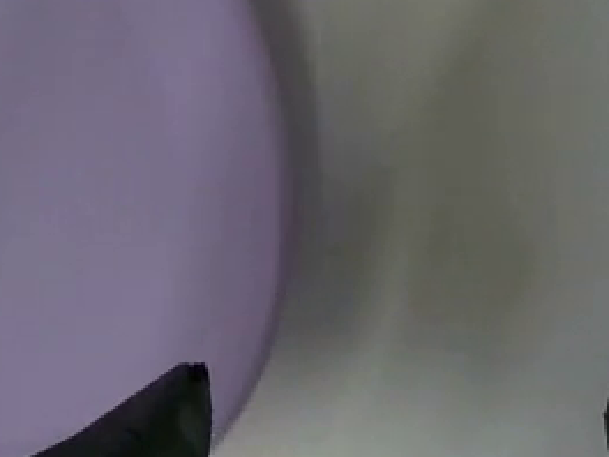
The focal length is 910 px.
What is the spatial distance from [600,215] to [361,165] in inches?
1.88

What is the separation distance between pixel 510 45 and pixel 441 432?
0.294 ft

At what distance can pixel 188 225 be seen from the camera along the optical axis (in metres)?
0.192

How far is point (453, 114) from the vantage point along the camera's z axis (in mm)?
169

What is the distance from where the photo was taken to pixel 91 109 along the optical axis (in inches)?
7.40

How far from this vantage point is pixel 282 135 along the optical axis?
0.585ft

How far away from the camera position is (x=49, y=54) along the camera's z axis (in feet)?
0.609

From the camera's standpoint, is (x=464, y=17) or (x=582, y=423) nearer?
(x=464, y=17)

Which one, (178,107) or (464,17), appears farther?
(178,107)

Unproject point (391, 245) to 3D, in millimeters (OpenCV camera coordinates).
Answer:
(18, 4, 185)

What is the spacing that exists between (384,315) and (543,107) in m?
0.056

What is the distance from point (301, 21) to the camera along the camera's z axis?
0.555 ft

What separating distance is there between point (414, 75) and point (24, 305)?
0.346ft

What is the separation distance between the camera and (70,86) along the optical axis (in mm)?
187

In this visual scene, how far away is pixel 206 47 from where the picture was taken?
17.5 cm

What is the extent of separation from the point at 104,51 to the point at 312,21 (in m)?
0.042

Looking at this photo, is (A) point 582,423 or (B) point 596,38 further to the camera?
(A) point 582,423

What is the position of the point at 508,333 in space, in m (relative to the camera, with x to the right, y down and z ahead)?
(0.043, 0.022, 0.187)

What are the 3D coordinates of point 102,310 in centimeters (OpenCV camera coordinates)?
(-4.4, 1.8, 20.8)

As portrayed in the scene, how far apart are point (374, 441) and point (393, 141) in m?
0.074

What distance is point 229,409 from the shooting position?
20.7 cm
